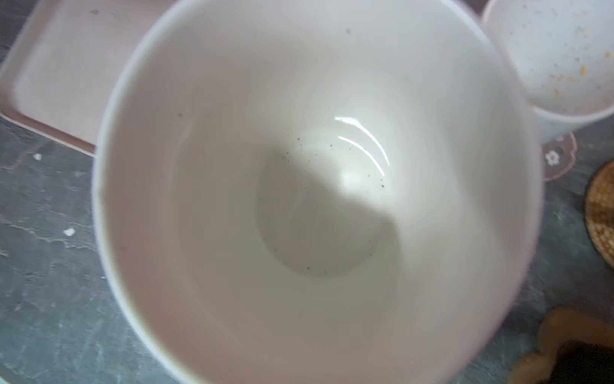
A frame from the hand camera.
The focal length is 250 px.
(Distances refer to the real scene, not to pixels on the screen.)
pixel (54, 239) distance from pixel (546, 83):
436 mm
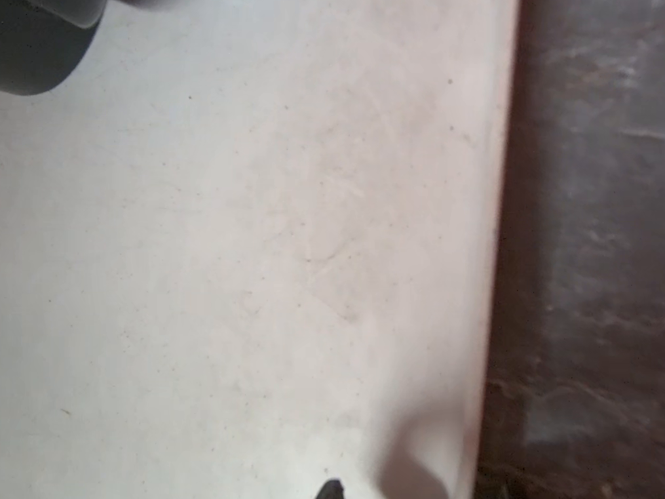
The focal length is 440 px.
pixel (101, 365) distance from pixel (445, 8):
142 mm
